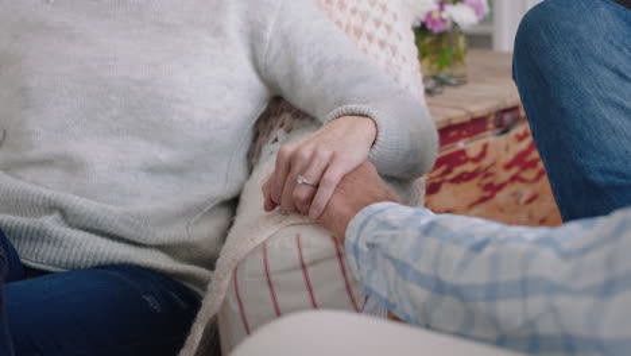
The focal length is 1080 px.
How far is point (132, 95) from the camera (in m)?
1.46
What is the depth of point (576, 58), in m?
1.33
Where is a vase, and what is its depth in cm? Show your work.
Location: (442, 53)
Endpoints: (414, 30), (465, 72)
Size in the image = sqrt((465 - 414)**2 + (72 - 30)**2) = 66 px
Physical size ~ 14.0 cm
Distance from the camera = focal length * physical size / size in the image = 1080 * 14.0 / 66 = 229.1 cm
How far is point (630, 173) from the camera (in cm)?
129.3
